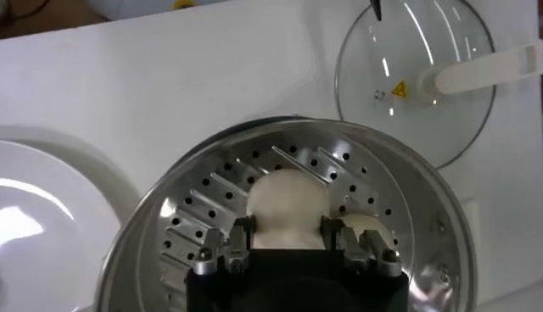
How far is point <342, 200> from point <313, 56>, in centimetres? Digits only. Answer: 22.7
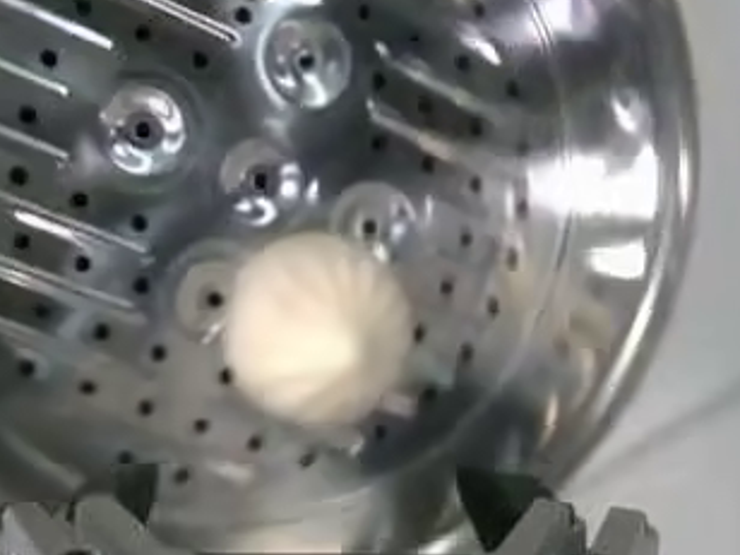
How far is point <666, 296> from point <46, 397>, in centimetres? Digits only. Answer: 24.4
